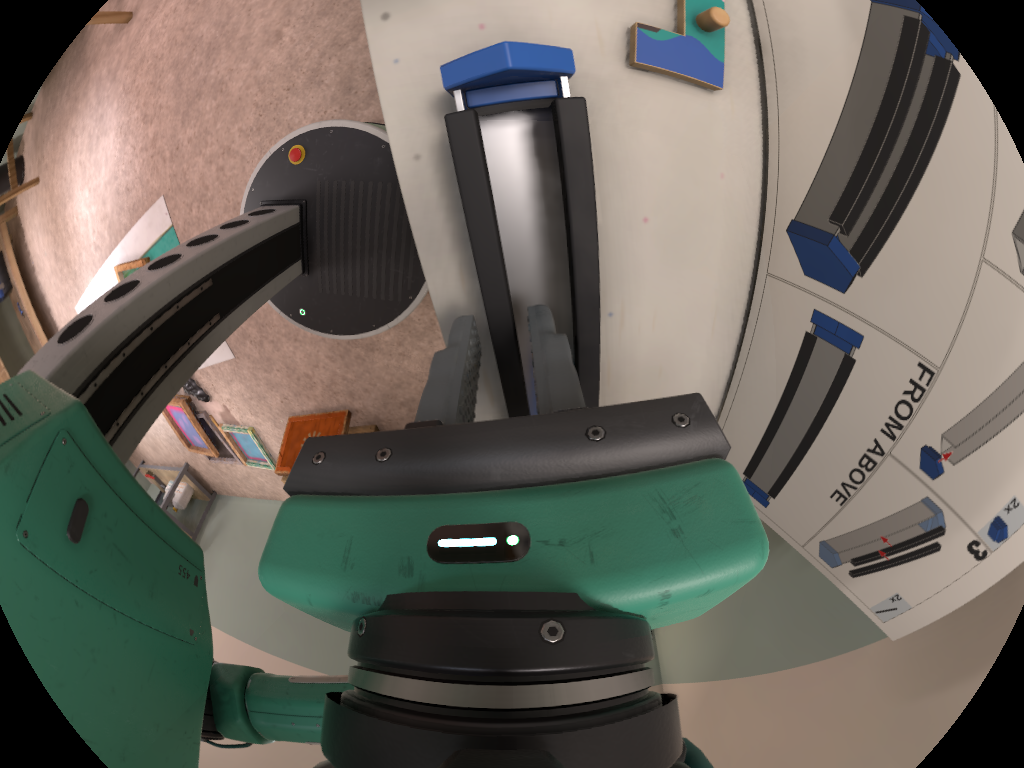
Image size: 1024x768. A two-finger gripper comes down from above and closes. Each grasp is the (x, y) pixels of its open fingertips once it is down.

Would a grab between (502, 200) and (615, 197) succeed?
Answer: No

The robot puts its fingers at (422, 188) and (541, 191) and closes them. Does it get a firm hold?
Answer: Yes

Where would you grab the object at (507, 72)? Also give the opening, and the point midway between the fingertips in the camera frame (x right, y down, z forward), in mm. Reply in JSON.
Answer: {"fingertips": [[458, 249], [527, 242]], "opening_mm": 35, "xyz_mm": [-10, -69, 158]}

